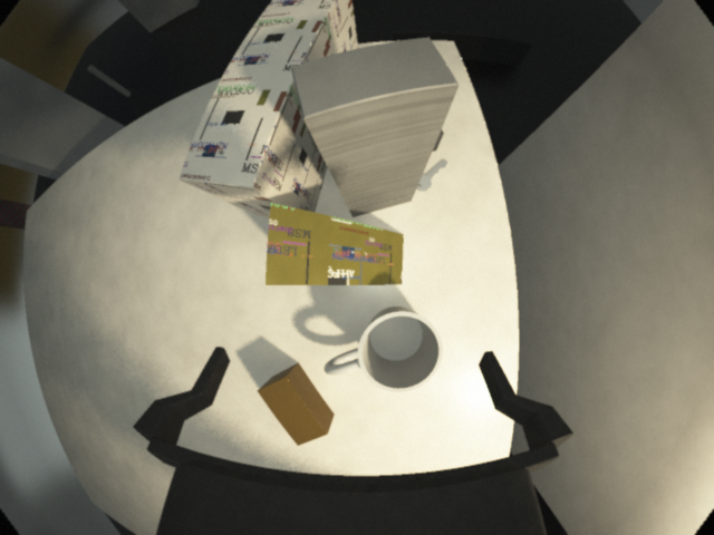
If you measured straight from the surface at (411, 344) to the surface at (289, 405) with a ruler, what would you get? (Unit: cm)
14.4
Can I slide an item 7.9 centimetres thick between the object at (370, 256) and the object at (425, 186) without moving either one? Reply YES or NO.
NO
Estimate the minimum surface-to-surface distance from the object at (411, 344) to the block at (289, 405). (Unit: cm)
3.7
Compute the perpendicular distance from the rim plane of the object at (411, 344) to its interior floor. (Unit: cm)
6.6
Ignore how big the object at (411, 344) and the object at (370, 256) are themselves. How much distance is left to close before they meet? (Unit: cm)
2.3
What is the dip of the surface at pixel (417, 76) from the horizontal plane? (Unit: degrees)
0
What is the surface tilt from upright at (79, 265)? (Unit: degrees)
90
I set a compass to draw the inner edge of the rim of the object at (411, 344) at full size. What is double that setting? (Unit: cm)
6.5
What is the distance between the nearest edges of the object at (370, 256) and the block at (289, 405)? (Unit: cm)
9.7
